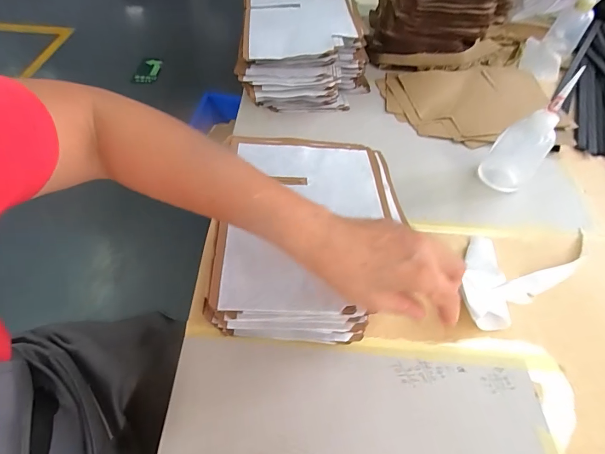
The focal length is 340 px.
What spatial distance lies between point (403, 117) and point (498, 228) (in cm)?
25.6

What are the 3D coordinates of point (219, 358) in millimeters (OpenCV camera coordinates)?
(-88, 138, 352)

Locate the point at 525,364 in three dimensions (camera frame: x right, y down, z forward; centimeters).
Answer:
(23.3, 14.6, 38.2)

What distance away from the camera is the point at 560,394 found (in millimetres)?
371

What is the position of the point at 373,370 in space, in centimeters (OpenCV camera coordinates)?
(7.2, 14.9, 36.5)

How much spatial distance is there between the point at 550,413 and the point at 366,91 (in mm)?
547

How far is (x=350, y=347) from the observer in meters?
0.377

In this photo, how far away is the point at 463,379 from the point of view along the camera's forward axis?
0.369 meters

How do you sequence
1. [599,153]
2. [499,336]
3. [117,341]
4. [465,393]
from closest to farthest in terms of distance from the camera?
[465,393], [499,336], [117,341], [599,153]

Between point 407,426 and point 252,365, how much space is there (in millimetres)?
159

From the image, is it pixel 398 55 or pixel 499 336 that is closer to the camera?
pixel 499 336

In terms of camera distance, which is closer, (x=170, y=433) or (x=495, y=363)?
(x=170, y=433)

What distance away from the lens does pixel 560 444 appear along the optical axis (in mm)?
343

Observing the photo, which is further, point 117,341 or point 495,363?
point 117,341

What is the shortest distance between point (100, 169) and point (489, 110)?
62.5 cm

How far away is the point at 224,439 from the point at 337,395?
115 millimetres

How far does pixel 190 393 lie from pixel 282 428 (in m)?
0.095

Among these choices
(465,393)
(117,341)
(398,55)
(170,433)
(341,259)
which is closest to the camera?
(341,259)

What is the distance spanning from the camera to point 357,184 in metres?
0.432

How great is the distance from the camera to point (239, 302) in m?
0.328

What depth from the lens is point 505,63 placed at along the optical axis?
2.381ft

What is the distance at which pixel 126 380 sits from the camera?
1.319ft

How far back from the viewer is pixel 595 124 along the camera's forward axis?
621 millimetres
